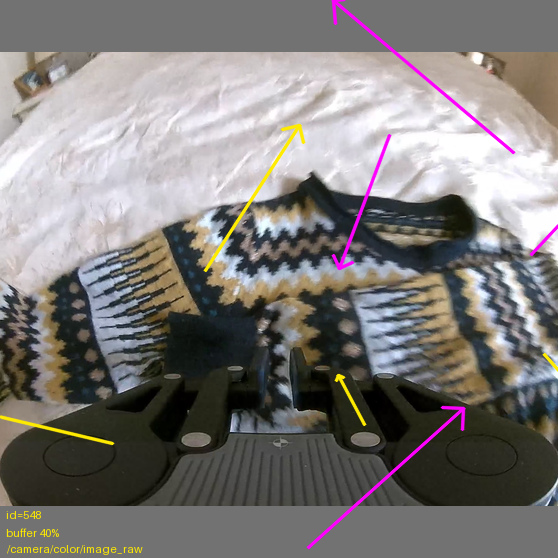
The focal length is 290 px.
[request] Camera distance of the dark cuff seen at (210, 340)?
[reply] 0.183 metres.
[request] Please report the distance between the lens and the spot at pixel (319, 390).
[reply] 0.091 metres.
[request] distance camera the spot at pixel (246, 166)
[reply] 0.294 metres.
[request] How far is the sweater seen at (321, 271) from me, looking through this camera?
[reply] 0.217 metres.
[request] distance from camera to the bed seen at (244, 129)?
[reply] 0.341 metres.
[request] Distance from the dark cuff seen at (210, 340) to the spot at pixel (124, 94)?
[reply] 0.579 metres.
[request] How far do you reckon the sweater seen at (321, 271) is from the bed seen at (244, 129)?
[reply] 0.244 metres.
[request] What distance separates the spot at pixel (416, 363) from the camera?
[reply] 0.172 metres.
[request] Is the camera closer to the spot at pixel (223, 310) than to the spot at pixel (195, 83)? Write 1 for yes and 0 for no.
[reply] 1
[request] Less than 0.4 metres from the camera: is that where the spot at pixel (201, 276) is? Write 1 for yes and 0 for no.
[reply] 1
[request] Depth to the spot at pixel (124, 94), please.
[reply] 0.443 metres.
